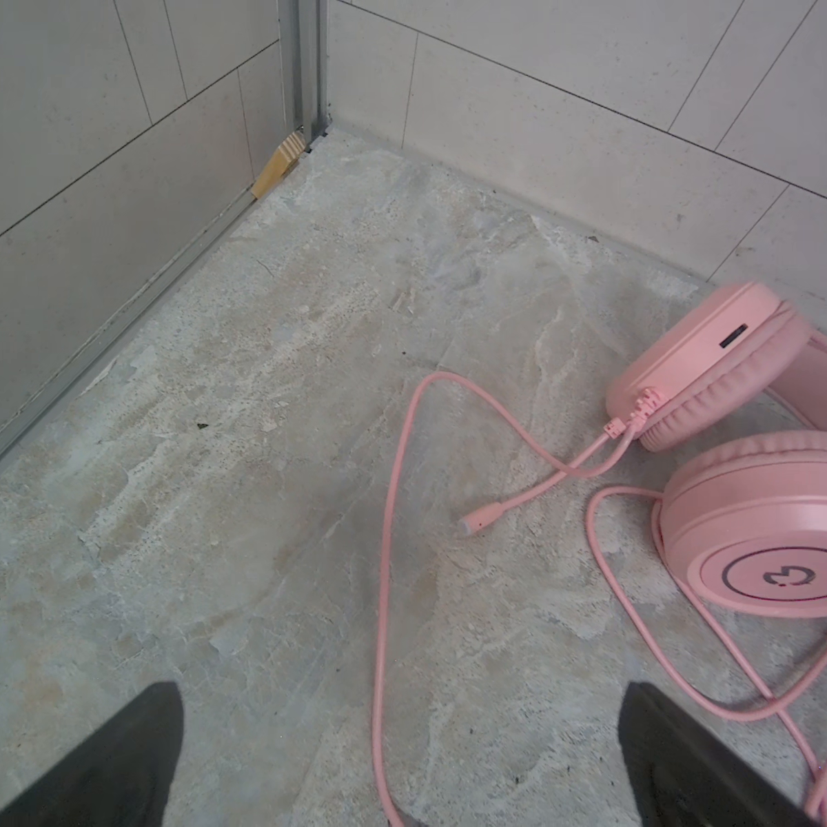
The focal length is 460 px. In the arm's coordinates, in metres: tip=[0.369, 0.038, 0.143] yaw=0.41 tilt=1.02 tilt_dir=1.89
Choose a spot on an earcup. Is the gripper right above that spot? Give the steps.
Earcup: at (774, 342)
Going straight down, the gripper lands at: (352, 726)
Gap right in the image ≈ 0.190 m
Gap up in the image ≈ 0.146 m
Image right, in the arm's axes = (cos(yaw), sin(yaw)) = (cos(0.41), sin(0.41)) = (0.917, 0.399)
Image up, in the arm's axes = (-sin(yaw), cos(yaw)) = (-0.399, 0.917)
Move = gap right × image right + gap up × image up = 0.190 × (0.917, 0.399) + 0.146 × (-0.399, 0.917) = (0.116, 0.210) m
Target = tip + move = (0.369, 0.038) + (0.116, 0.210) = (0.485, 0.248) m
Length of the move = √(0.116² + 0.210²) = 0.240 m
Lined up (within 0.02 m)? 0.240 ≥ 0.02, so no
